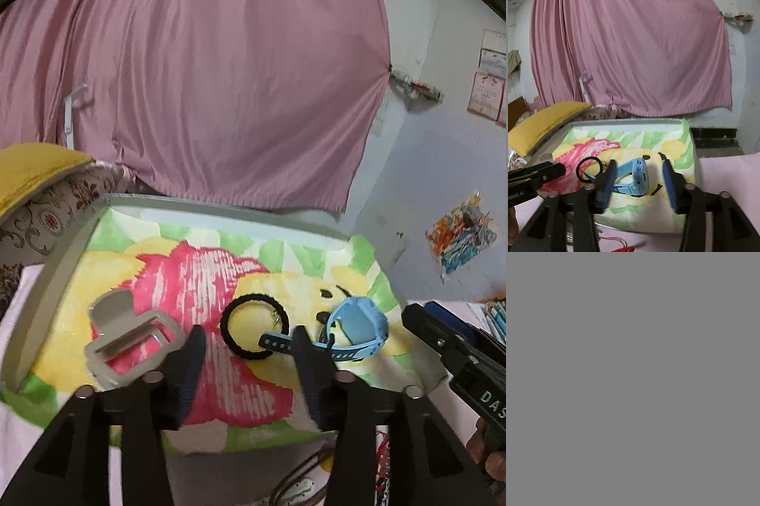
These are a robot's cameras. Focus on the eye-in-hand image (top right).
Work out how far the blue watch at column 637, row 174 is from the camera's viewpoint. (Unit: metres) approx. 0.150 m
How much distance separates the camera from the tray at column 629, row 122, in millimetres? approx. 329 mm
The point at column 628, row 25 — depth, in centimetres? approx. 86.4 cm
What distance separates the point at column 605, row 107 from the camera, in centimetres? approx. 104.2 cm
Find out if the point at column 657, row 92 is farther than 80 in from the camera no
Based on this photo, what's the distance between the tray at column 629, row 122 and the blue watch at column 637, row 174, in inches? approx. 7.6 in
